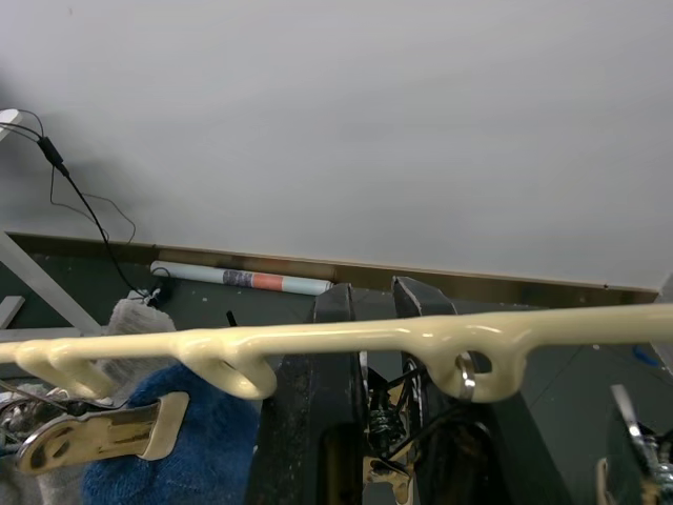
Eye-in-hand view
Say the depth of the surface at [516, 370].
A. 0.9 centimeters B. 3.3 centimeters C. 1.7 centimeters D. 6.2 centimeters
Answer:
D. 6.2 centimeters
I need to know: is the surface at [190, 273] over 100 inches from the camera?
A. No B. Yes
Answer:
A. No
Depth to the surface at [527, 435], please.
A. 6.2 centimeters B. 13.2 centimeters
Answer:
A. 6.2 centimeters
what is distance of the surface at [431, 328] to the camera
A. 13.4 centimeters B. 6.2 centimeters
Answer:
B. 6.2 centimeters
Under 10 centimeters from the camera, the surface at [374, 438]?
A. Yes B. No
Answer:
A. Yes
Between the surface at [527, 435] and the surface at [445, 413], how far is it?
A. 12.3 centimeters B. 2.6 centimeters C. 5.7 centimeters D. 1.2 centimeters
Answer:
D. 1.2 centimeters
